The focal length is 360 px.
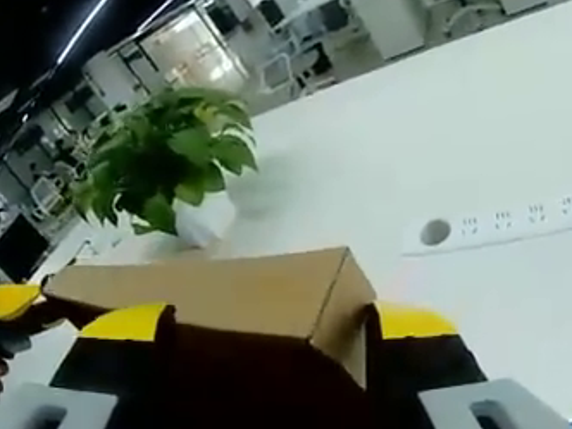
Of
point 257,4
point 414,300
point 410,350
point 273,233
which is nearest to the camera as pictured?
point 410,350

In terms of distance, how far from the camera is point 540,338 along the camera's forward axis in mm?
254

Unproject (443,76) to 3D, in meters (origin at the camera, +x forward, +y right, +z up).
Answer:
(0.668, 0.335, 0.273)

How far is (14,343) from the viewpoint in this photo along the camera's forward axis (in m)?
0.262

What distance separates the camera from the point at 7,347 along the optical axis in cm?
25.3

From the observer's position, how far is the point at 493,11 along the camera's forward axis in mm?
2267

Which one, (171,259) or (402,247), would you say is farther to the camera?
(171,259)

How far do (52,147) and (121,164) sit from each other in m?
6.501

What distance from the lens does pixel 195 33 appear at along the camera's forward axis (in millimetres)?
5313

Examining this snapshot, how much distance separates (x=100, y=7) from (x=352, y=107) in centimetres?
522.6

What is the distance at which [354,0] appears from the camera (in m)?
2.607

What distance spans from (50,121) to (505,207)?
701.6 centimetres

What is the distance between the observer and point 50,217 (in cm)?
548.9

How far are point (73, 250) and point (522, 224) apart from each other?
1.460 m

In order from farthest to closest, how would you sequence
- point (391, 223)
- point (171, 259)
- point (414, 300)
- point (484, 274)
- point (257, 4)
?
point (257, 4)
point (171, 259)
point (391, 223)
point (414, 300)
point (484, 274)

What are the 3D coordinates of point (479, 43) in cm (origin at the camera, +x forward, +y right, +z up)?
(67.1, 44.9, 36.2)

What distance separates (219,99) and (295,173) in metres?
0.218

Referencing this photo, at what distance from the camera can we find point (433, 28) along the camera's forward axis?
271.8cm

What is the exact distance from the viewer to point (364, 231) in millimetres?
504

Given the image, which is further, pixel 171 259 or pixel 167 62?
pixel 167 62

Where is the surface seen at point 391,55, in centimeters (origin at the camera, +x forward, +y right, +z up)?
(283.4, 94.2, 133.6)

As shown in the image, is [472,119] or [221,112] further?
[221,112]

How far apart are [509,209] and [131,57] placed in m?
6.328
